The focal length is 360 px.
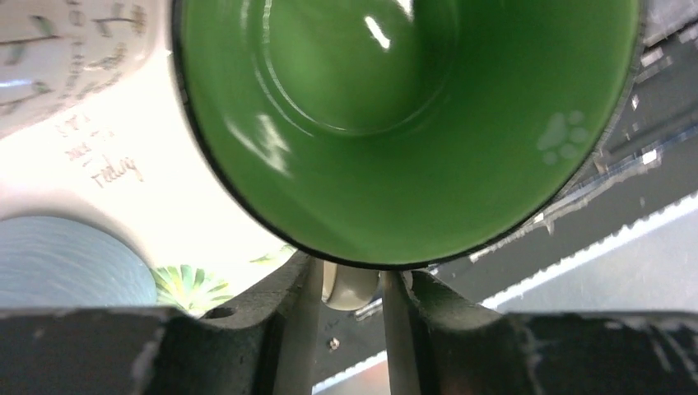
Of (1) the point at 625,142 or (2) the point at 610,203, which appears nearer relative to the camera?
(1) the point at 625,142

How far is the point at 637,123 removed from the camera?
0.695 ft

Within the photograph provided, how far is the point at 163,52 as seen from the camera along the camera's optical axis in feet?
0.543

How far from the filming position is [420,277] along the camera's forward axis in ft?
0.321

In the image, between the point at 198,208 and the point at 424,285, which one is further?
the point at 198,208

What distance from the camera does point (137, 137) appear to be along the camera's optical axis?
18.4 cm

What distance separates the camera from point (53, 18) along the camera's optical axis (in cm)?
9.3

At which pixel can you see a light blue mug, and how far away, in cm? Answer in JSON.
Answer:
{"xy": [67, 259], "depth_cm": 18.1}

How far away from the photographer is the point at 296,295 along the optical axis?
0.087 m

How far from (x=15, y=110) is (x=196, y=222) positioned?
0.127 metres

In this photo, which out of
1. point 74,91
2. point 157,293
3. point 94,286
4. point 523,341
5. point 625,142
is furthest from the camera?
point 157,293

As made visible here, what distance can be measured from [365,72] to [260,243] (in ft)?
0.454

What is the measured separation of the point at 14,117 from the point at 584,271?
1.078 feet

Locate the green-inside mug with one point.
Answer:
(395,123)

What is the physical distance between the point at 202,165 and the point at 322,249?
0.459ft

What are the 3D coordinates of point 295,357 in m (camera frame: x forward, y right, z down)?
(0.079, -0.013, 0.035)

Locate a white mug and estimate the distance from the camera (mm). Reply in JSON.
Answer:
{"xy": [74, 58], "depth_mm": 105}

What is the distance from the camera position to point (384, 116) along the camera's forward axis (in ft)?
0.410

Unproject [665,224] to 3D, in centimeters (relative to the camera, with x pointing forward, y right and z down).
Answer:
(25.4, 22.4, 1.8)

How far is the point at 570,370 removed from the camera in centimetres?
3.1
